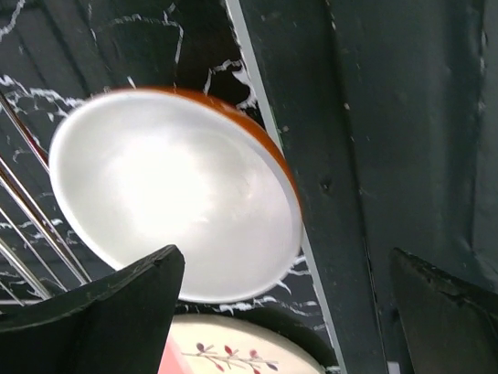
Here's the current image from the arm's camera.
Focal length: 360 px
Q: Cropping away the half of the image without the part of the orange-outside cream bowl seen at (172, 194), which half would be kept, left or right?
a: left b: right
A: a
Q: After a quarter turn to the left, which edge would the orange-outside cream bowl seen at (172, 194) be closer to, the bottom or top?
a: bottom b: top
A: a
